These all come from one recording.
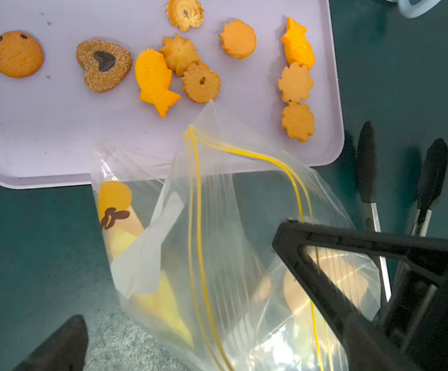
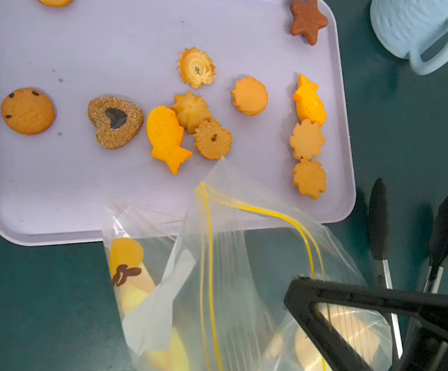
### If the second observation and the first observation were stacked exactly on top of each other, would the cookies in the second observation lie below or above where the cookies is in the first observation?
below

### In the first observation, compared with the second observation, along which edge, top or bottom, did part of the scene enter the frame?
bottom

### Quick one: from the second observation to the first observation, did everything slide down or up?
up

